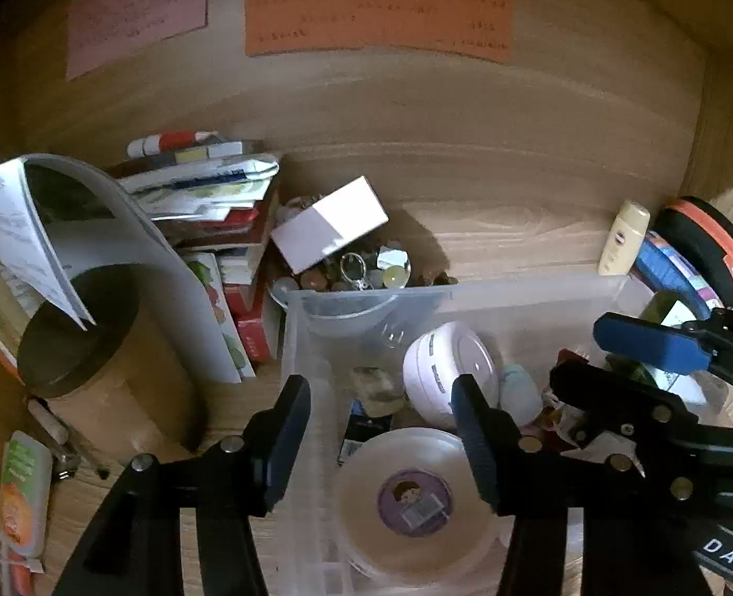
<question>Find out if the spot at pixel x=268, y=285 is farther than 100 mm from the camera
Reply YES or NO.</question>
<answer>YES.</answer>
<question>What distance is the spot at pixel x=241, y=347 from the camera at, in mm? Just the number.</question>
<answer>208</answer>
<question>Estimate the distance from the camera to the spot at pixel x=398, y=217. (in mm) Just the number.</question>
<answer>280</answer>
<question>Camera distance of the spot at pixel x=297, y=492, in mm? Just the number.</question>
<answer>100</answer>
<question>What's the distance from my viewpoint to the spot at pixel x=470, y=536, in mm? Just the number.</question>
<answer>89</answer>
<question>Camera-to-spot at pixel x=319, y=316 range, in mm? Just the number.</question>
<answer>193</answer>
